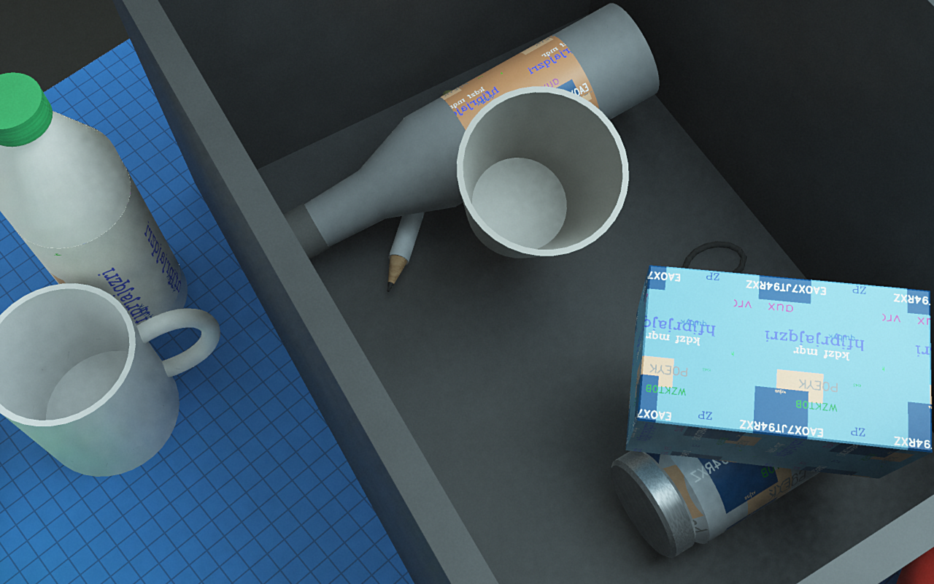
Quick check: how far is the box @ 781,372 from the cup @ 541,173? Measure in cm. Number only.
19.7
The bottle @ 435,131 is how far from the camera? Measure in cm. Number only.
57.3
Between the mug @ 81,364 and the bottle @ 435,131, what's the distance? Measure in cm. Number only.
24.2
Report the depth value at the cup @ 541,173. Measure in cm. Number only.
57.8
